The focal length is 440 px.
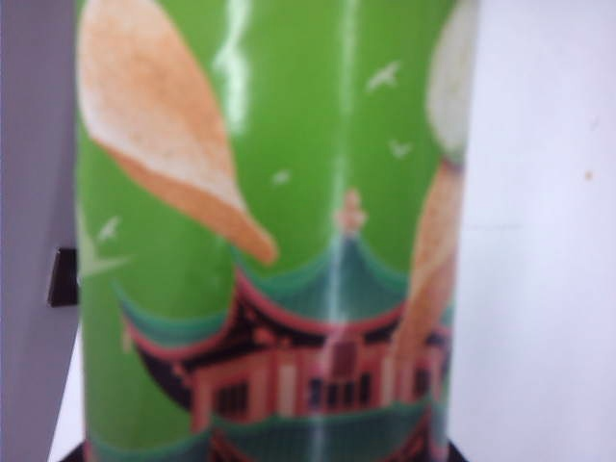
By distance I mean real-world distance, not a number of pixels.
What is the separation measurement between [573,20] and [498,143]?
6.4cm

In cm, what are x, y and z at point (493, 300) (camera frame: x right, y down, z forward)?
(8.1, 3.1, 20.0)

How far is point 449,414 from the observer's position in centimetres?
20.2

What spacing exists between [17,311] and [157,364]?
0.693 metres

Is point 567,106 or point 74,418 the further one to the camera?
point 74,418

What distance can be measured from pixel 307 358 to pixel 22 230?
680mm

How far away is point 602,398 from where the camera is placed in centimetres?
18.2

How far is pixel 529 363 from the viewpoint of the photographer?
193 mm

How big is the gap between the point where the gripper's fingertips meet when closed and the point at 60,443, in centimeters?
25.4

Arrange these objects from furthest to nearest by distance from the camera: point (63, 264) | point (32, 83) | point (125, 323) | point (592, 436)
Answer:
point (63, 264) > point (32, 83) > point (592, 436) > point (125, 323)

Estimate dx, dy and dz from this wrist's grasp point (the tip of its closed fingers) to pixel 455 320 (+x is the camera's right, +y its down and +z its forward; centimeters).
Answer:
(7.4, 0.3, 10.9)

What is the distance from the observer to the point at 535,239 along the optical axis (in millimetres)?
197

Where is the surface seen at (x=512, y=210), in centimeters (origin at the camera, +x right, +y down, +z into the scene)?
(9.0, -1.0, 20.1)

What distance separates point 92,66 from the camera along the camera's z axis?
49 mm

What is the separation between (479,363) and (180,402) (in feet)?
0.588

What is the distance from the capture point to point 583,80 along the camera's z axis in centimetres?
19.6

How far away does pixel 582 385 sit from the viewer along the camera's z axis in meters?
0.185

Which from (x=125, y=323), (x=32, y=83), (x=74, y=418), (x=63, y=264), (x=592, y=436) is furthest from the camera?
(x=63, y=264)

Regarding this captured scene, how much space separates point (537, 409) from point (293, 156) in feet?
0.636

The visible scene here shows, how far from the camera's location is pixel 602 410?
18.2 centimetres

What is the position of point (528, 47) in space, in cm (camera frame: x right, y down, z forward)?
(9.9, -8.6, 20.5)

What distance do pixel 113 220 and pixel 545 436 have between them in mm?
205

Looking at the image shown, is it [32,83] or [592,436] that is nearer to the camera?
[592,436]

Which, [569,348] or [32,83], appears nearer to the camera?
[569,348]

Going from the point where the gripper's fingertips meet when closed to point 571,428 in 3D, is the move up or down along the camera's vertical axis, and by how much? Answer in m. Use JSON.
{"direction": "down", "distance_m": 0.045}

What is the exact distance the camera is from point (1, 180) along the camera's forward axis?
0.560 meters

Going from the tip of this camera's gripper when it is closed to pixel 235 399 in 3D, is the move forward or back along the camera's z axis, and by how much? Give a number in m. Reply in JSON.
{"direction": "back", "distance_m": 0.046}
